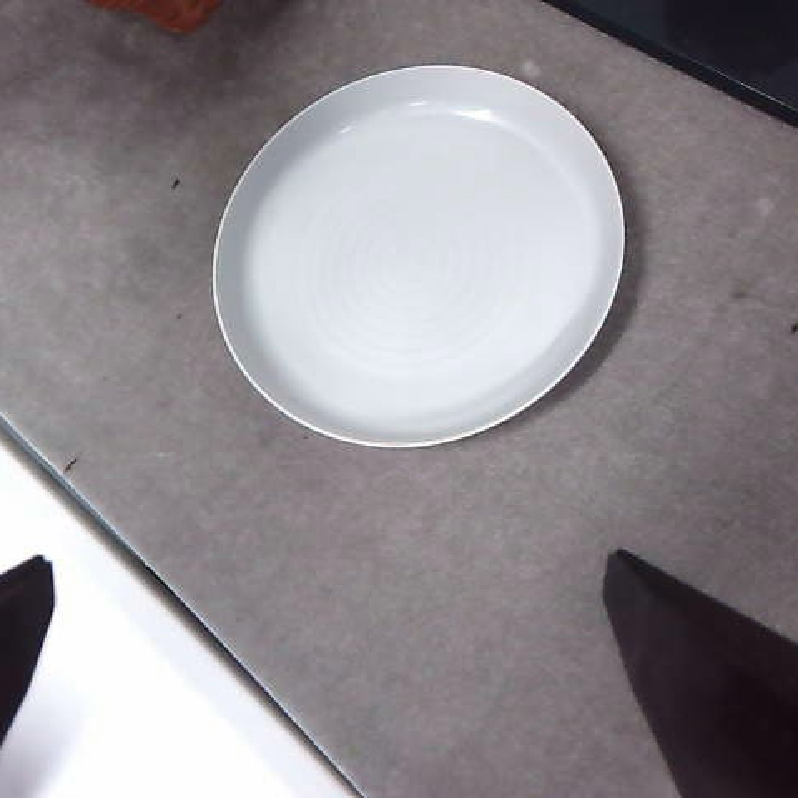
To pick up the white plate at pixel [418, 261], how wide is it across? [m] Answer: About 0.185 m across.
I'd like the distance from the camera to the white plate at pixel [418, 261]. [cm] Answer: Maybe 35.1 cm.
